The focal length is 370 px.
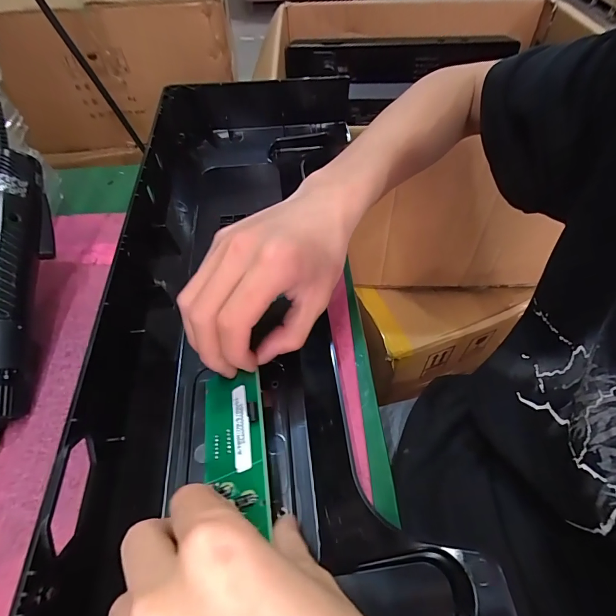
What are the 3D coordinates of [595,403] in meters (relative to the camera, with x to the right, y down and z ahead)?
(0.183, 0.061, 0.228)

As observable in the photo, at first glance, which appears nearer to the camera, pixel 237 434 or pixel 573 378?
pixel 237 434

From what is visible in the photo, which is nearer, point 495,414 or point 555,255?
point 555,255

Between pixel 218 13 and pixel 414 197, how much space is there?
613 mm

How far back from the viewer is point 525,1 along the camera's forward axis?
78.3 centimetres

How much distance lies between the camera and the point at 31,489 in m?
0.226

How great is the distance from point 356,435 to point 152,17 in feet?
2.806

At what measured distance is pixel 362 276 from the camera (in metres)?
0.611

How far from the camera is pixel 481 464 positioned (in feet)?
1.106

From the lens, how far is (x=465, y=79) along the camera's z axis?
33.0cm

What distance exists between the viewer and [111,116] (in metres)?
0.924

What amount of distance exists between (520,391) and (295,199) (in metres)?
0.244

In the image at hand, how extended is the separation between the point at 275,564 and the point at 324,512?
9.6cm

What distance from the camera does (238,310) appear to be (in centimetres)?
20.2

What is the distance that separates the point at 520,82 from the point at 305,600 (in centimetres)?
35.3

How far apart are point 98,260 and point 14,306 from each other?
0.323 ft

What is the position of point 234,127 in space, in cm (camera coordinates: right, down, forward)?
(-8.5, -21.0, 43.7)

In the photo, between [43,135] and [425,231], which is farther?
[43,135]

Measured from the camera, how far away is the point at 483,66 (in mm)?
344

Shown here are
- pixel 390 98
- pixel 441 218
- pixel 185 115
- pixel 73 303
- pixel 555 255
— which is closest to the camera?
pixel 555 255

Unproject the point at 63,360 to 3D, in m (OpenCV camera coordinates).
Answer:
(-0.182, 0.039, 0.282)

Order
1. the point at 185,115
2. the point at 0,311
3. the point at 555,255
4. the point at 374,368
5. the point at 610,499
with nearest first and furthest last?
the point at 610,499
the point at 0,311
the point at 555,255
the point at 185,115
the point at 374,368

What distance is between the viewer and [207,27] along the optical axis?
0.763 m
